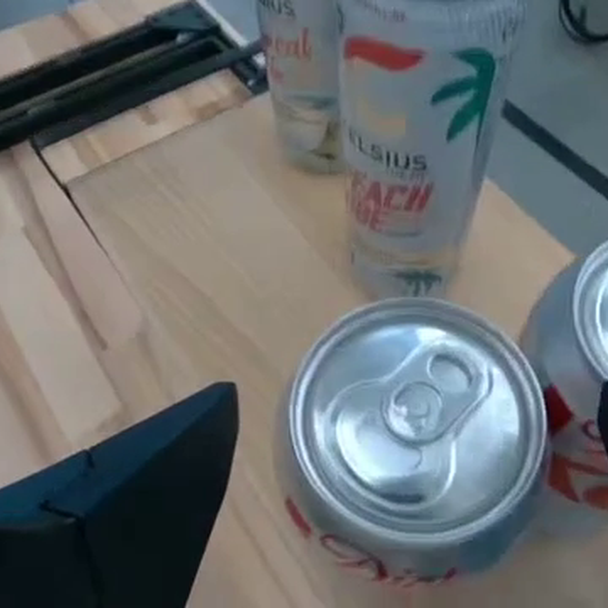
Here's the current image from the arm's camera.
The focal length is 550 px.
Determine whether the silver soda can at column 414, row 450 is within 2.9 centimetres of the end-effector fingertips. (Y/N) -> Y
